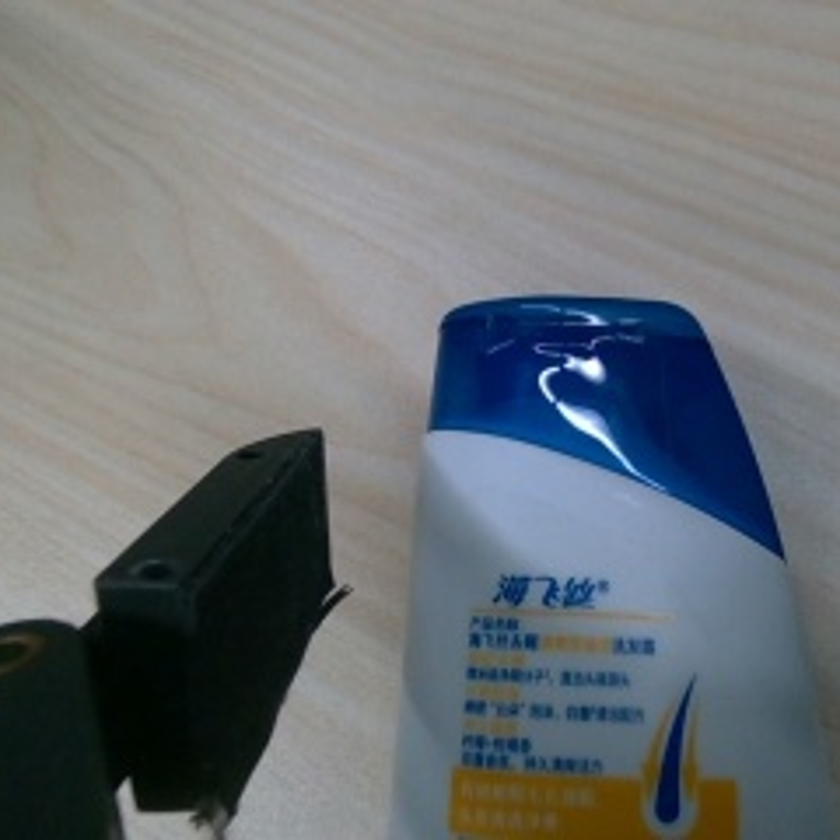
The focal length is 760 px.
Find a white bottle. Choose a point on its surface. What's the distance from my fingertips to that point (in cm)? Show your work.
Where the fingertips would meet: pixel (584, 464), depth ≈ 11.2 cm
White bottle: pixel (610, 715), depth ≈ 9.2 cm
Forward = object depth - fingertip depth = 9.2 - 11.2 = -2.0 cm
Right of the fingertips ≈ 0.2 cm
Down from the fingertips ≈ 2.9 cm
Distance = √(forward² + right² + down²) = √((-2.0)² + 0.2² + 2.9²) = 3.5 cm
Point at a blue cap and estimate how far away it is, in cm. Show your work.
Pixel: (582, 376)
Edges: (441, 326), (747, 437)
Apparent size = √((747 - 441)² + (437 - 326)²) = 326 px
Physical size ≈ 4.7 cm
Distance = focal length × physical size / apparent size = 760 × 4.7 / 326 = 11.0 cm
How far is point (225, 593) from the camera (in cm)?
6.9
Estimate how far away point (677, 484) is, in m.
0.100
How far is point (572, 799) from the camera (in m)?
0.089
